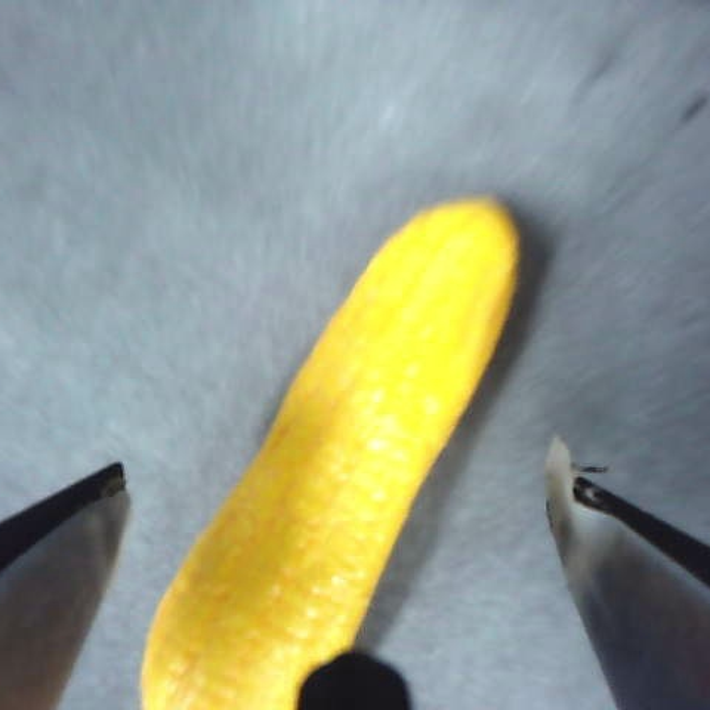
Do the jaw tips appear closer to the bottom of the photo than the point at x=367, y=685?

no

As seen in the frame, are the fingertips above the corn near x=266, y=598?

yes

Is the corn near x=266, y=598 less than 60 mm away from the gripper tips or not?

yes

